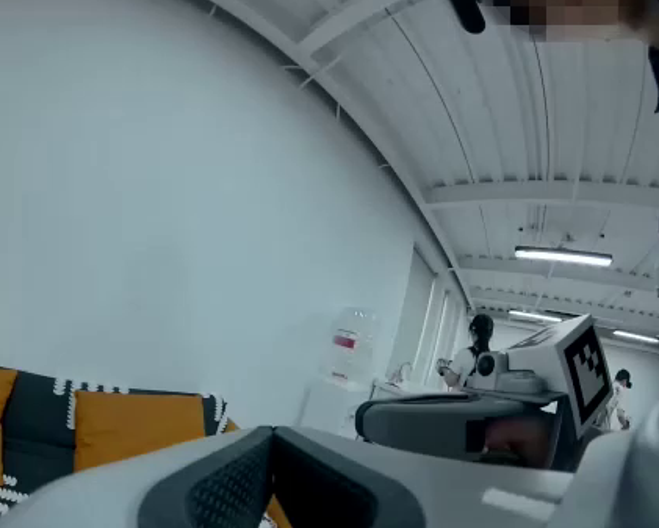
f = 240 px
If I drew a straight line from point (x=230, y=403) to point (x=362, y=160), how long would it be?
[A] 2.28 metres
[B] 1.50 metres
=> A
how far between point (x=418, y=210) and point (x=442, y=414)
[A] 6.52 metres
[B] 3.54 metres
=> B
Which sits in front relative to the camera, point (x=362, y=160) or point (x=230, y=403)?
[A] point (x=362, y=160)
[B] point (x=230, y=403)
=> B
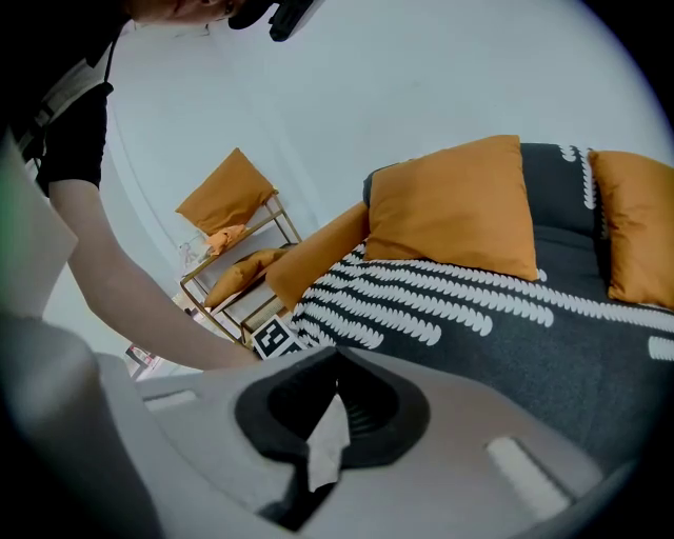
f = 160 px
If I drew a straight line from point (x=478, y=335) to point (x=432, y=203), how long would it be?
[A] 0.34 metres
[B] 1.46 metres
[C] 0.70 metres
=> A
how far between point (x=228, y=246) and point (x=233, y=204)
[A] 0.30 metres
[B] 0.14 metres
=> A
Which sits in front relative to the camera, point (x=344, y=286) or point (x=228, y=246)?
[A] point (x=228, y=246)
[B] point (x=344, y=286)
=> B
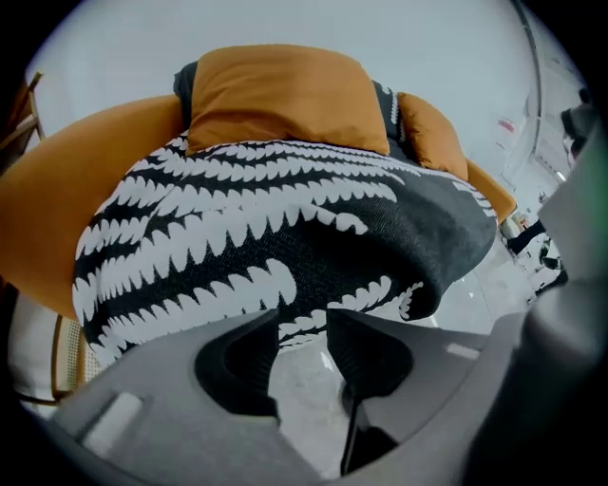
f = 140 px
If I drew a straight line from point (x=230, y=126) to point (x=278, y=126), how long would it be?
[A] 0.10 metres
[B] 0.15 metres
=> A
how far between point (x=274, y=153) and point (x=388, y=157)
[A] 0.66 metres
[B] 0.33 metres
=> B
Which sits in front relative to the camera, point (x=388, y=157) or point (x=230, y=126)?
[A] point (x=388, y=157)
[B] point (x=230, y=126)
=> B
